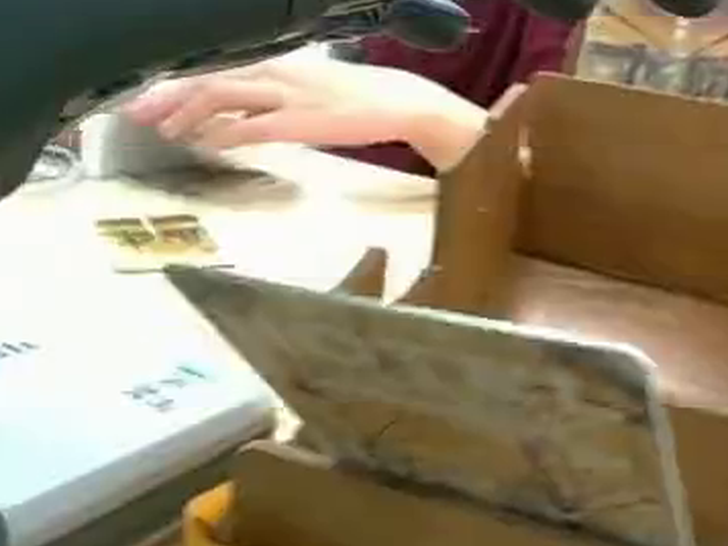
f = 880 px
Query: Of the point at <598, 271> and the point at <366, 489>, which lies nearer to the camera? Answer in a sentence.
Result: The point at <366, 489> is the nearer one.
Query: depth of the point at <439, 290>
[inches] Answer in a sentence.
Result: I'd say 7.9 in.
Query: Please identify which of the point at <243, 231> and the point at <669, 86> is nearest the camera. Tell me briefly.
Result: Closer: the point at <669, 86>
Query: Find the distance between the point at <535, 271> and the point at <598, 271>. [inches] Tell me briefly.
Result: About 0.7 in.
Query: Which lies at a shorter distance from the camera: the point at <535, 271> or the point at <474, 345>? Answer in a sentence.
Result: The point at <474, 345> is in front.
